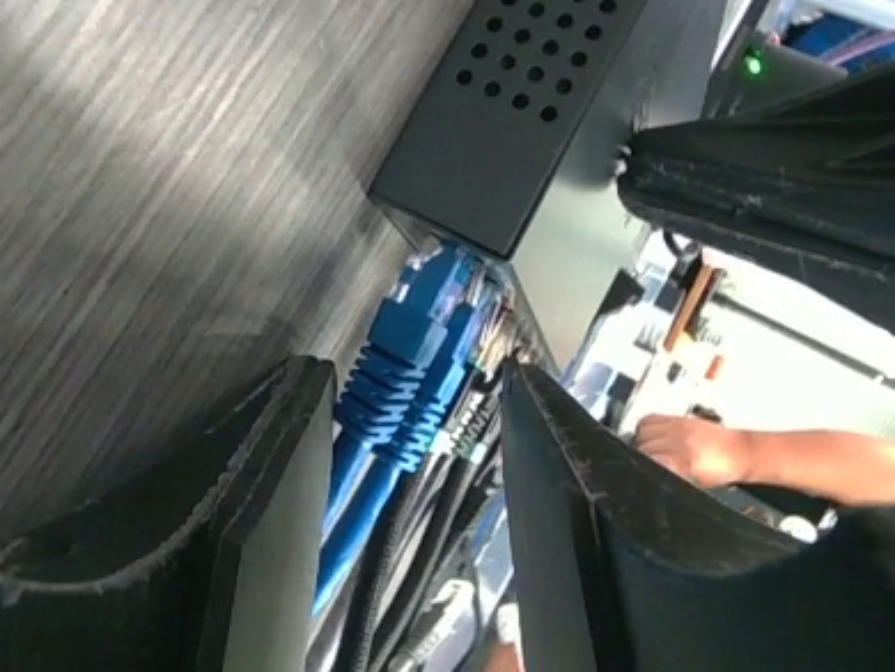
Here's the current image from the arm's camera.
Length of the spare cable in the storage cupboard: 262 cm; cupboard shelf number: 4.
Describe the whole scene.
Black gripper fingers are positioned around a group of cables plugged into the end of a dark box with round holes in it. The box rests by a grey, streaky surface. In the background, there is a cluttered, bright area where someone's arm and hand can be seen.
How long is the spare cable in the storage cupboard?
262 cm
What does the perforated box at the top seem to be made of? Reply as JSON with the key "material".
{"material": "metal"}
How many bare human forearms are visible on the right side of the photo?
Just one.
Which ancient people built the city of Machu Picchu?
Machu Picchu was built by the Inca.
